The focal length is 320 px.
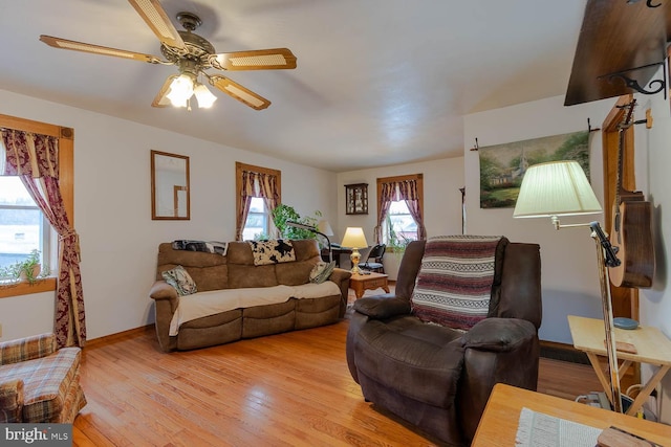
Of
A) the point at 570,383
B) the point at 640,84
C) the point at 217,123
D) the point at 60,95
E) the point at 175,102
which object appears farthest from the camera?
the point at 217,123

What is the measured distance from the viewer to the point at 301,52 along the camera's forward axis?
2.18 m

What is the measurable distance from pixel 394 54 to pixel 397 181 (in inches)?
167

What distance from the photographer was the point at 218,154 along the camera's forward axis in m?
4.57

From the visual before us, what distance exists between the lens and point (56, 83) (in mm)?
2617

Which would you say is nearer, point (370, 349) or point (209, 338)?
point (370, 349)

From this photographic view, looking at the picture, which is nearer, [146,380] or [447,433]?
[447,433]

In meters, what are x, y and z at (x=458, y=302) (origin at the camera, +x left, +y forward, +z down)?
(-0.83, 2.13, 0.53)

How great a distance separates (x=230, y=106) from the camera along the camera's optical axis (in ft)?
10.3

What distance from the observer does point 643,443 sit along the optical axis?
0.70m

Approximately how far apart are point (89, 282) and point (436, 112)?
3996 mm

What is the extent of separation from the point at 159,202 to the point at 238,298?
162 cm

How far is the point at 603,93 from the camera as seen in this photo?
62.9 inches

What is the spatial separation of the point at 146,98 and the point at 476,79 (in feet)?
9.61

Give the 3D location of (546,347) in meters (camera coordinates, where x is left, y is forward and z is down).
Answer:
(-2.02, 3.03, 1.18)

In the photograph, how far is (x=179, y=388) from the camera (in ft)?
7.52

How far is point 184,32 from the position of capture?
1.83m

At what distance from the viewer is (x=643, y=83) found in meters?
1.49

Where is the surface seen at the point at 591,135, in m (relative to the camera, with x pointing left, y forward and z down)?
(-2.31, 2.87, -0.79)

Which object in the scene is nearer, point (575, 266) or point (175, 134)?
point (575, 266)

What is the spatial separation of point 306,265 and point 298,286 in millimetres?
419

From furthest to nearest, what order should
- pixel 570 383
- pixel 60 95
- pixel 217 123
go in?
pixel 217 123 > pixel 60 95 > pixel 570 383

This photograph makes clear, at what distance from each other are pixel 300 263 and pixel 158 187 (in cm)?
197
